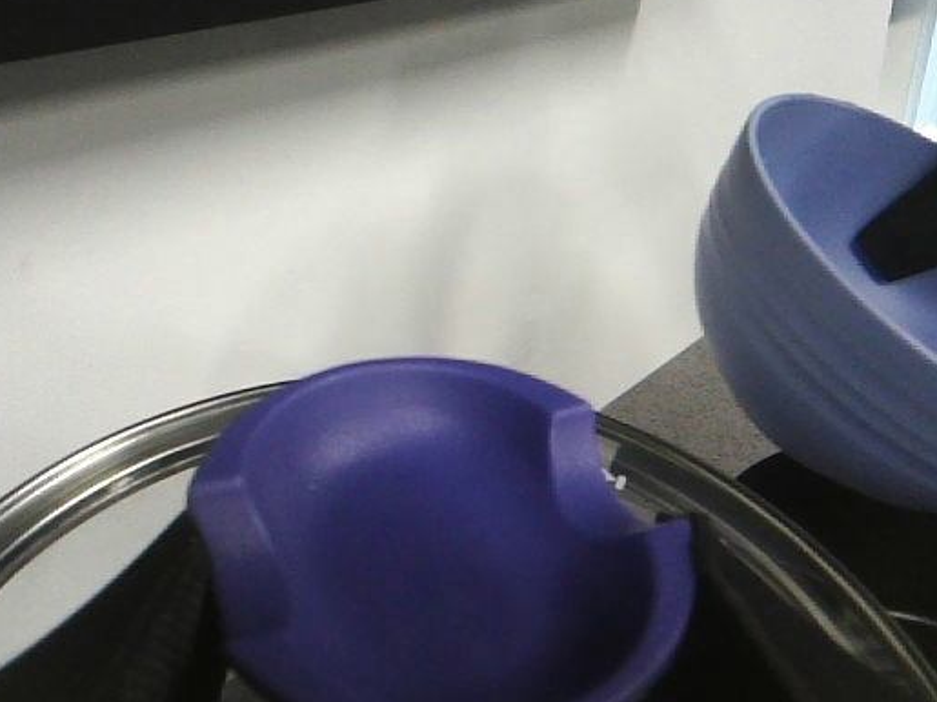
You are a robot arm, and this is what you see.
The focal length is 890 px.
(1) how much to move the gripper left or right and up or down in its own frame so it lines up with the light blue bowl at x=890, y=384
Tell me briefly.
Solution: Shift 11.1cm to the right and 2.2cm down.
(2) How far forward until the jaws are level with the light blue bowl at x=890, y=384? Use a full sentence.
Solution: Along the tool axis, the light blue bowl sits beyond the tool tip by 10.3cm.
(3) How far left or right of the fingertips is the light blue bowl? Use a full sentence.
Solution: Relative to the jaws, the side-to-side position of the light blue bowl is 11.1cm to the right.
